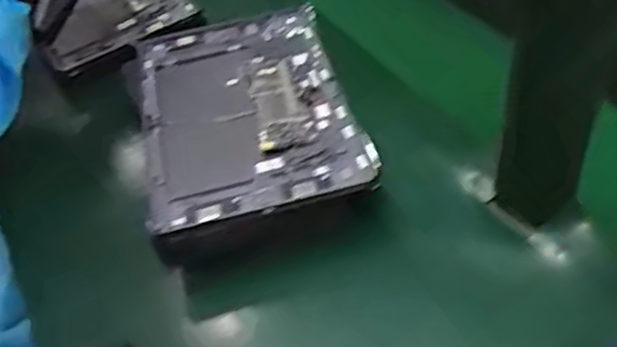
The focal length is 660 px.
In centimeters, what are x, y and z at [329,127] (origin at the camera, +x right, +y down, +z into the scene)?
(1.7, -3.7, 53.4)

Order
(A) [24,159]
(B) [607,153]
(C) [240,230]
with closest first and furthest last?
1. (C) [240,230]
2. (B) [607,153]
3. (A) [24,159]

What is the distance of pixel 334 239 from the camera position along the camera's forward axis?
496mm

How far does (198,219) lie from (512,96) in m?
0.237

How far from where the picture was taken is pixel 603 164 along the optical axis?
57.8 centimetres

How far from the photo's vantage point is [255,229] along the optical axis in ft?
1.586

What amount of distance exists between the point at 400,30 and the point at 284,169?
797 mm

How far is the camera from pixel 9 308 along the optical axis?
73.5 centimetres

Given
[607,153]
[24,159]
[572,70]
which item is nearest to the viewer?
[572,70]

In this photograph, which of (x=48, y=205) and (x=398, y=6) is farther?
(x=398, y=6)

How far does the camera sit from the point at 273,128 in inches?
20.75

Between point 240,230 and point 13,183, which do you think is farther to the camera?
point 13,183

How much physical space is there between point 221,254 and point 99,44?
335 millimetres

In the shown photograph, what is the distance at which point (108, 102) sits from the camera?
0.656 metres

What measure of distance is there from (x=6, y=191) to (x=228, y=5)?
18.48 inches

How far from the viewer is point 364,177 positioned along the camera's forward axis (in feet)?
1.598

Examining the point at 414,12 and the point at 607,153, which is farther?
the point at 414,12

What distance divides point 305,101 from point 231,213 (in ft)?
0.437

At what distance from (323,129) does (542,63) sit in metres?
0.178

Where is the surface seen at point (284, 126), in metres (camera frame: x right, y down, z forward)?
(-0.019, -0.038, 0.530)

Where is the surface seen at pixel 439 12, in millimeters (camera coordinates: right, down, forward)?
(242, -299, 1228)

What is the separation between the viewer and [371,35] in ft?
3.966

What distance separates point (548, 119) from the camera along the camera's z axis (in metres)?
0.455
